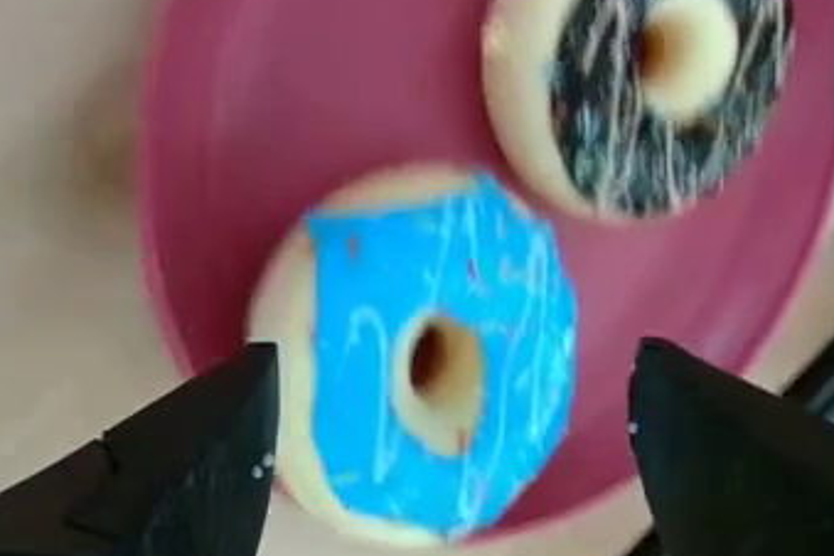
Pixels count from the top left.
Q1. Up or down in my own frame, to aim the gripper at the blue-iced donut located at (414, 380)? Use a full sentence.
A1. In the end effector's frame, pointing straight at the blue-iced donut located at (414, 380) requires the gripper to move down.

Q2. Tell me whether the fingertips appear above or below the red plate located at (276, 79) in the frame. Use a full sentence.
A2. In the frame, the fingertips are below the red plate located at (276, 79).

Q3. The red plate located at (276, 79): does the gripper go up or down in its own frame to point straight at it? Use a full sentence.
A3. In the end effector's frame, pointing straight at the red plate located at (276, 79) requires the gripper to move up.

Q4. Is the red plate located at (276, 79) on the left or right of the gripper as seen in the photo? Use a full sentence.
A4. With respect to the fingers, the red plate located at (276, 79) is located on the left.

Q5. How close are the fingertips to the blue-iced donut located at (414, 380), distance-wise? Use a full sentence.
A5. From the fingertips, the distance to the blue-iced donut located at (414, 380) comes to 6 cm.

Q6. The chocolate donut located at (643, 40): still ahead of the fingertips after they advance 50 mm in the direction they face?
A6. Yes.

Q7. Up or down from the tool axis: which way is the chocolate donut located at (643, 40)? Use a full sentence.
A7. To aim directly at the chocolate donut located at (643, 40), the end effector must shift, in its own frame, up.

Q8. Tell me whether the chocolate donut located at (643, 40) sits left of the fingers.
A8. No.

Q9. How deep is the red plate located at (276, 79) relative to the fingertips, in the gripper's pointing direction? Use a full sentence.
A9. For the fingertips to be even with the red plate located at (276, 79), the arm must advance 8 cm.

